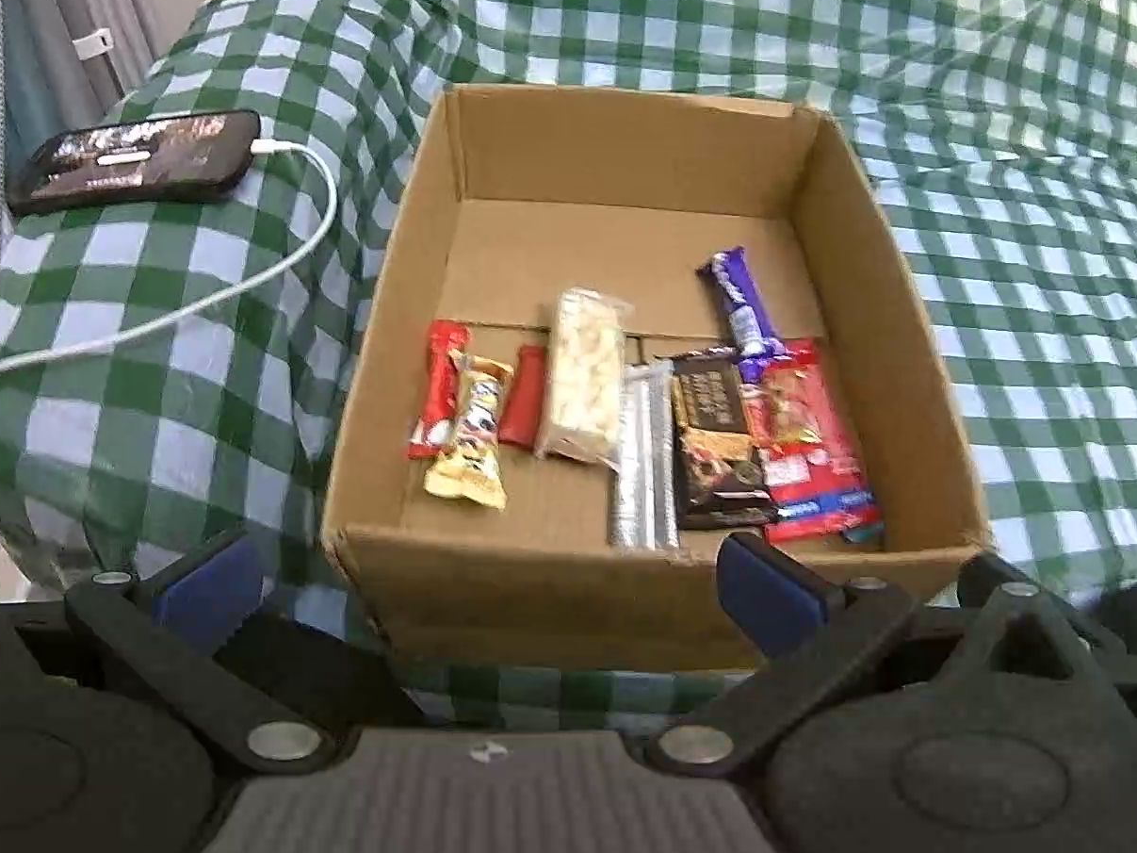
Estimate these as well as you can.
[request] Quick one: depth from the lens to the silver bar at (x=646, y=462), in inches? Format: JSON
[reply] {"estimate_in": 14.1}
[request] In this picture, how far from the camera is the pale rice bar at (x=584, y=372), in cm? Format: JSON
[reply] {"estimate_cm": 37.4}
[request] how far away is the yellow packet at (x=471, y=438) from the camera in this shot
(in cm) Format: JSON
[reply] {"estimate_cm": 34.8}
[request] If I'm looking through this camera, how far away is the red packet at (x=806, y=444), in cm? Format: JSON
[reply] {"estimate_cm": 35.0}
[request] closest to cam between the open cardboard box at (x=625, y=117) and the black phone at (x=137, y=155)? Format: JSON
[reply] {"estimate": "black phone"}
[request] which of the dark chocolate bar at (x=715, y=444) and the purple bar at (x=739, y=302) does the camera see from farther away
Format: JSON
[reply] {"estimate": "purple bar"}
